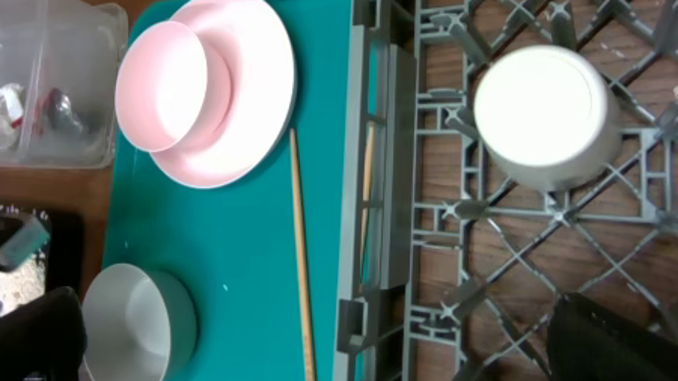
How far away along the pointing direction is the pale pink plate seen at x=235, y=24 from the gripper fingertips? Give it in cm. Number only.
Answer:
38.7
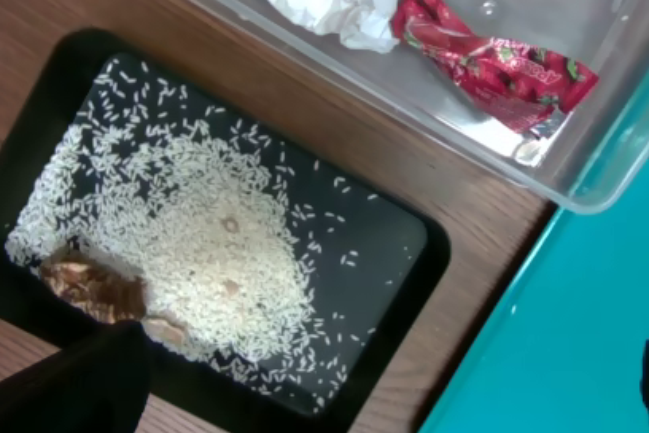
How far away along the pointing direction is the black tray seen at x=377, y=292 from the gripper fingertips? Give it in cm. Number only.
Answer:
21.9
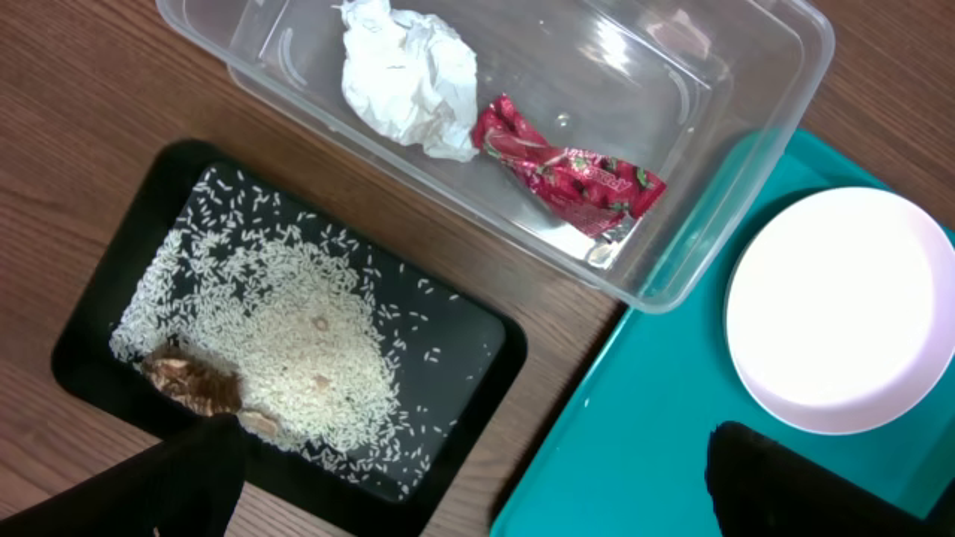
How far away along the pointing direction is the white tissue from the gripper fingertips? Give it in cm. Number only.
Answer:
25.6
